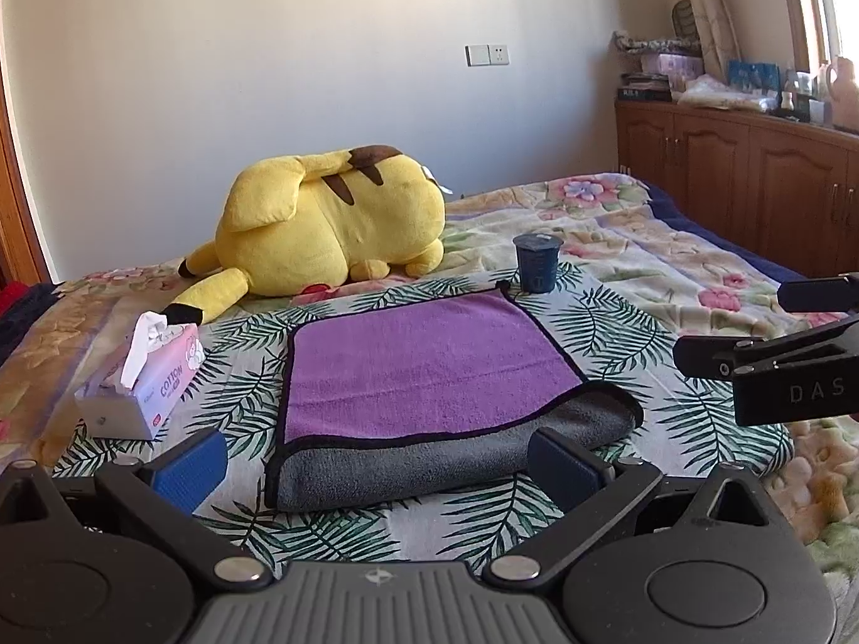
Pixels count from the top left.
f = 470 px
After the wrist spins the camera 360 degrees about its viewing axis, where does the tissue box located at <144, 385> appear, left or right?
left
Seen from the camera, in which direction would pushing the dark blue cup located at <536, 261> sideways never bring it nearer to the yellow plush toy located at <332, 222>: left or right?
right
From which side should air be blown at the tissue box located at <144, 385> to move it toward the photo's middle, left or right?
left
